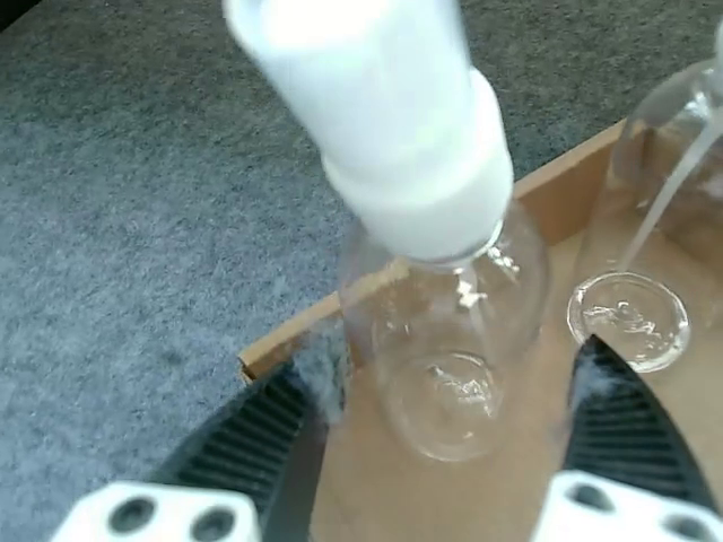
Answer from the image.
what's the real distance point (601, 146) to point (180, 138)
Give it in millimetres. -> 198 millimetres
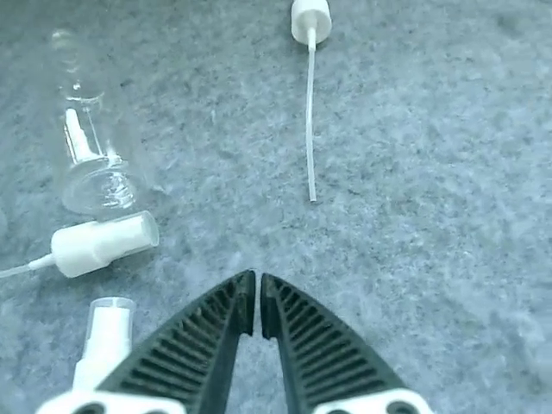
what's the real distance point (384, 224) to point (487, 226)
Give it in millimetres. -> 45 millimetres
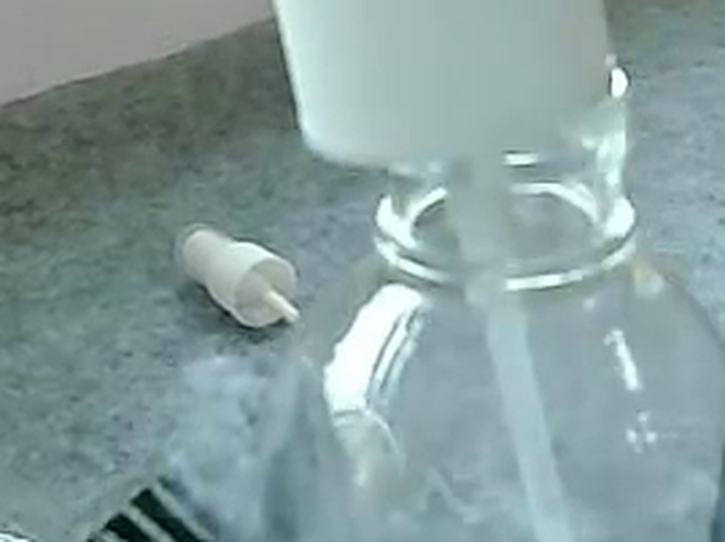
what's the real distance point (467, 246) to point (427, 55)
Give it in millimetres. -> 17 millimetres
